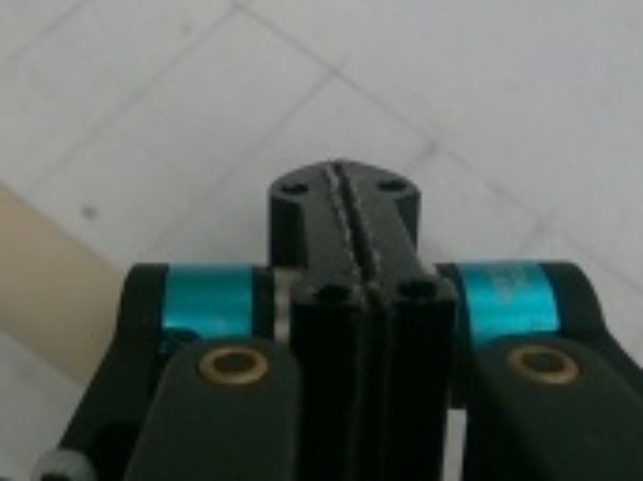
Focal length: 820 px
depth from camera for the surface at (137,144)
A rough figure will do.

Roughly 12 centimetres.

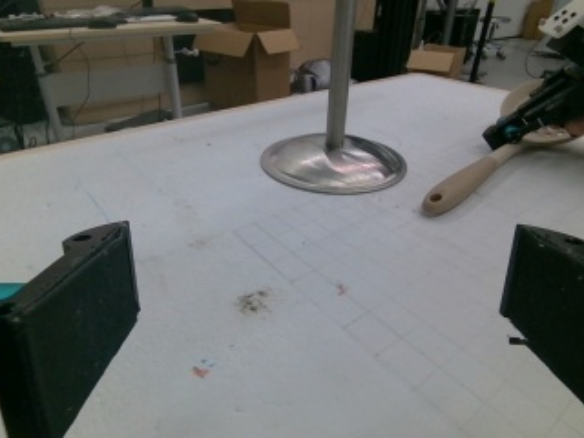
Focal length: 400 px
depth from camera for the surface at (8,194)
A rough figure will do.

Roughly 34 centimetres.

